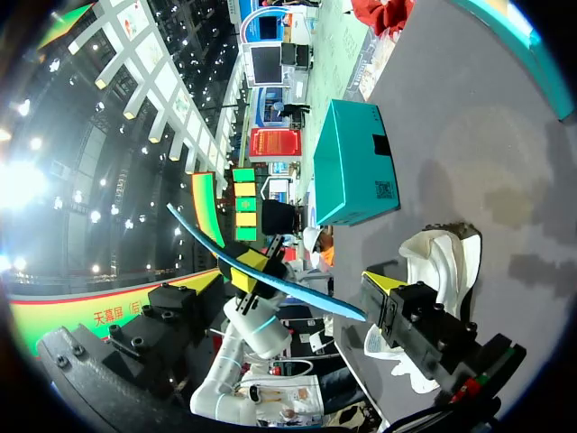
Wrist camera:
[INFO] the spot at pixel (291,180)/the spot at pixel (335,354) closer to camera: the spot at pixel (335,354)
[INFO] the spot at pixel (285,58)/the spot at pixel (213,58) closer to camera: the spot at pixel (285,58)
[INFO] the spot at pixel (358,303)/the spot at pixel (297,127) closer to camera: the spot at pixel (358,303)
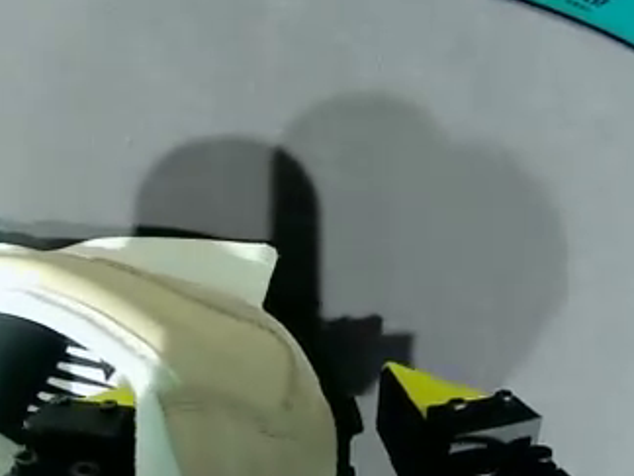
[INFO] the spot at pixel (71,251)/the spot at pixel (601,375) closer to camera: the spot at pixel (71,251)
